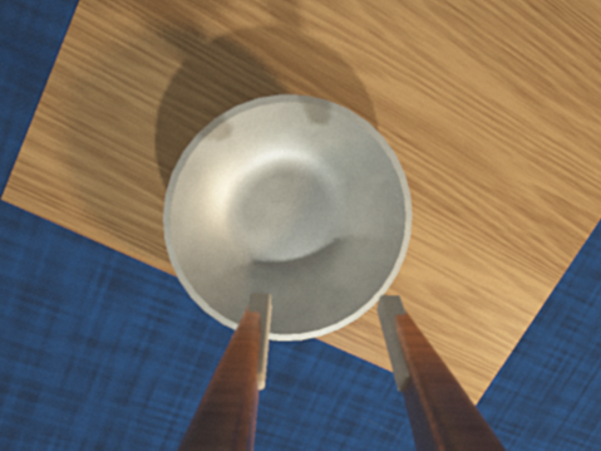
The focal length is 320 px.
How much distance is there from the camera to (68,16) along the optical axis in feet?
0.467

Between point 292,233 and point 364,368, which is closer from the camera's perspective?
point 292,233

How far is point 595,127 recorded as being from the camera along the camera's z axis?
18.4 cm

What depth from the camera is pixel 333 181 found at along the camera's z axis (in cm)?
16.7

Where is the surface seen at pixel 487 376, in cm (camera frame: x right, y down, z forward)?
(12.1, 9.8, 20.9)

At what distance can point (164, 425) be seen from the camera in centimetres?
18.9

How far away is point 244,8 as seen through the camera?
0.150 meters

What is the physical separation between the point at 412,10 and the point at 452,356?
0.654ft

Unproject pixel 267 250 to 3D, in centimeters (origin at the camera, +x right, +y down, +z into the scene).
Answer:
(-1.8, 1.4, 17.1)

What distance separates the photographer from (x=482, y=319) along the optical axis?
7.89 inches

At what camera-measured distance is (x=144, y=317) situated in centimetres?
17.4

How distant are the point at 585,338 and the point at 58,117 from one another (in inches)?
13.23

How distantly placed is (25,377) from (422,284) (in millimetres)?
232

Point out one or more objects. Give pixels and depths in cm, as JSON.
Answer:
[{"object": "bowl", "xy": [287, 215], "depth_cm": 16.8}]

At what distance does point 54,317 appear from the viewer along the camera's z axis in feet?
0.551

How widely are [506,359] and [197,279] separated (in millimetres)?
202

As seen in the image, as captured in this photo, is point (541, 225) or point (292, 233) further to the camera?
point (541, 225)
